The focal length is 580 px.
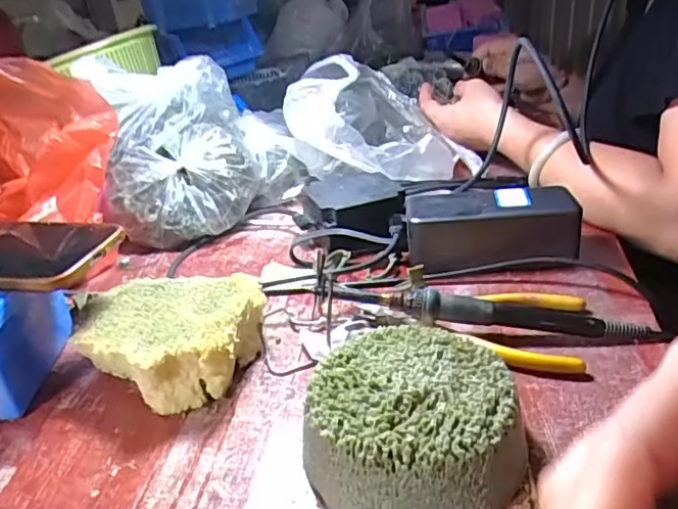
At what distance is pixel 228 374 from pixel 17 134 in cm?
33.1

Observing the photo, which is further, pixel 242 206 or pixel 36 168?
pixel 242 206

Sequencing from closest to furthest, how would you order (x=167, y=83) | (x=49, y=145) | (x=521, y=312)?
(x=521, y=312)
(x=49, y=145)
(x=167, y=83)

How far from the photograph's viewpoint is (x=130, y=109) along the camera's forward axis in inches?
22.42

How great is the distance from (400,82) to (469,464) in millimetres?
731

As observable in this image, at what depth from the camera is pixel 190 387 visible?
0.346 meters

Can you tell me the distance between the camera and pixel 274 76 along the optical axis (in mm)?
901

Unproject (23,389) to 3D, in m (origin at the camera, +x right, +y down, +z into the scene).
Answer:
(-0.196, 0.084, 0.360)

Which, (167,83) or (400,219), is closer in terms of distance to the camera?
(400,219)

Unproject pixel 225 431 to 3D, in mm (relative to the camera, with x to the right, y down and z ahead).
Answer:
(-65, 101, 330)

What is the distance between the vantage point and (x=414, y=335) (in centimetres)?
31.5

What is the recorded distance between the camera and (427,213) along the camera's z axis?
1.468 ft

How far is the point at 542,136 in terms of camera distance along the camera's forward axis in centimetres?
55.2

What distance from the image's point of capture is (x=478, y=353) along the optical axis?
299 mm

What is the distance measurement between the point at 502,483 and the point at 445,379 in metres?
0.052

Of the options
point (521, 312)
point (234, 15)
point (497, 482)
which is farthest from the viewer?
point (234, 15)

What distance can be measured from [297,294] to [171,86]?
279 millimetres

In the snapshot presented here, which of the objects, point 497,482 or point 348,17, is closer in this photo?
point 497,482

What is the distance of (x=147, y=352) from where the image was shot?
0.334 metres

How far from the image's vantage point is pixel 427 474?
0.807ft

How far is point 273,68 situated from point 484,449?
771 mm

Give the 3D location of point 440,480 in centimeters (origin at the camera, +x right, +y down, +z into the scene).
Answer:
(4.3, 9.6, 24.7)

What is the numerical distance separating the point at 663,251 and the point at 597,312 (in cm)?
11.3
